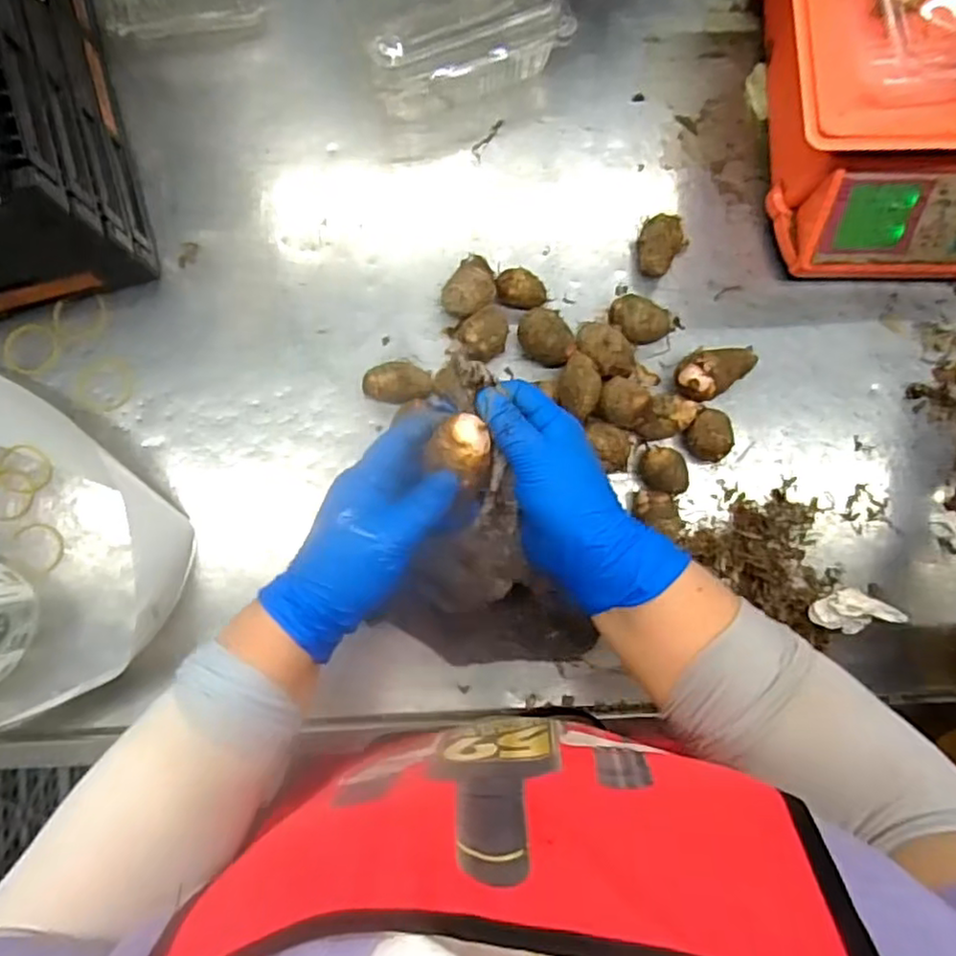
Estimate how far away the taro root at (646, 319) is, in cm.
55.4
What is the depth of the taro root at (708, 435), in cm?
54.9
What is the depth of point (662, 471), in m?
0.525
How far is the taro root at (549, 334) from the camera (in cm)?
54.7
